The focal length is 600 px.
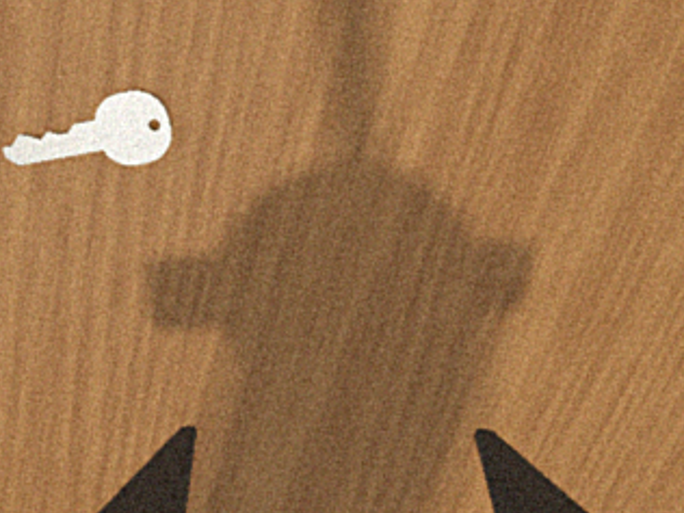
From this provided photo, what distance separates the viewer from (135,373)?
0.205m

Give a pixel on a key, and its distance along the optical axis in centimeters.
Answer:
(104,133), 16.8 centimeters

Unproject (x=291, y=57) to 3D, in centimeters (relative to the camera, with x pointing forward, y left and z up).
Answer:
(17.3, 1.5, 5.9)

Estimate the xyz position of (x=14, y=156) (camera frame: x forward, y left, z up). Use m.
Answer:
(0.166, 0.097, 0.029)

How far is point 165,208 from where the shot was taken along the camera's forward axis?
0.603 feet

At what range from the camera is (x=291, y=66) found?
174 millimetres

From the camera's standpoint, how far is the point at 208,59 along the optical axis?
0.169 metres

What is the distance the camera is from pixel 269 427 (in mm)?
223

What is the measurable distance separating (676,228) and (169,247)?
17.3 cm

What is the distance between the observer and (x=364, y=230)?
0.652 ft

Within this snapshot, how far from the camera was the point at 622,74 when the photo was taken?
0.636 ft

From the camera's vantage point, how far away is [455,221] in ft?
0.668
